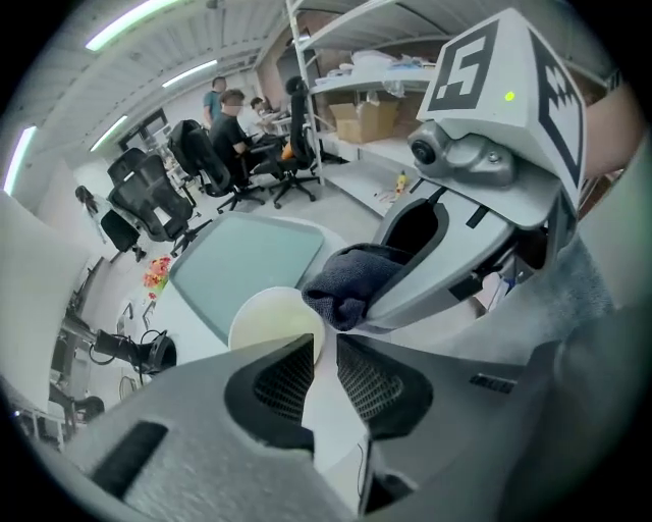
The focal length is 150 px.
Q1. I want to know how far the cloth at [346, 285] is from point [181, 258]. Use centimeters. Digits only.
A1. 43.1

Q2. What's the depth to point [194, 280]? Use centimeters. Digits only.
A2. 26.4

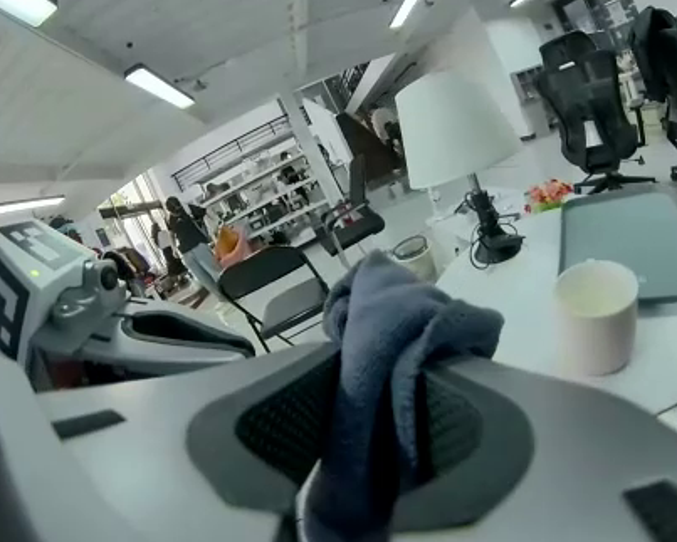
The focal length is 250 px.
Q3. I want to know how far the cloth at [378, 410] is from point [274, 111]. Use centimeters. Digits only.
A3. 477.5

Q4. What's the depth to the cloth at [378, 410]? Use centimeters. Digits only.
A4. 9.3

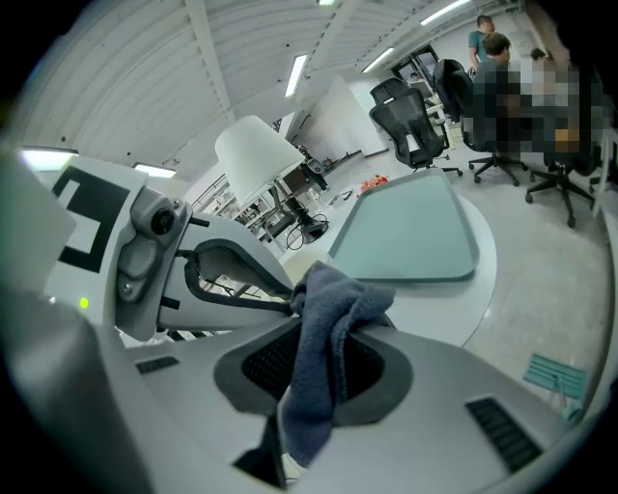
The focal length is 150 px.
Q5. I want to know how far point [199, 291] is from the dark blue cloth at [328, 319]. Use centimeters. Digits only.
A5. 8.8

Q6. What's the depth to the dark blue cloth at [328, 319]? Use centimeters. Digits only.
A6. 8.4

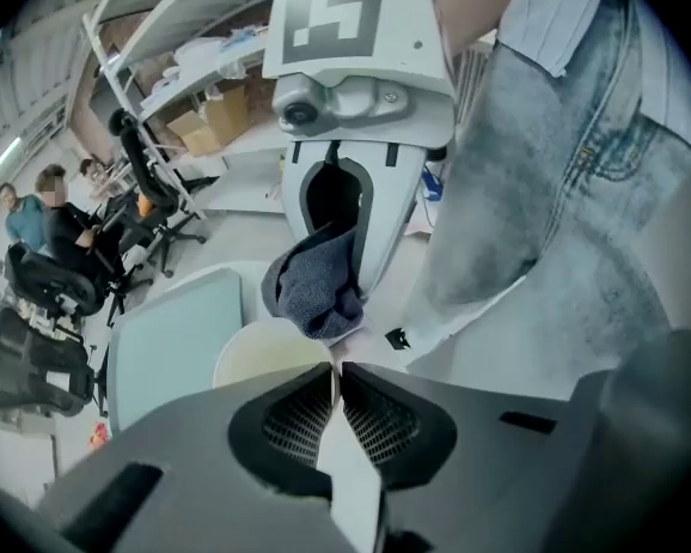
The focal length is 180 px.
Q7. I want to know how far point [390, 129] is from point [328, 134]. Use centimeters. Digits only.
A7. 3.6

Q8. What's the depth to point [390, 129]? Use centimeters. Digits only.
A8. 7.4

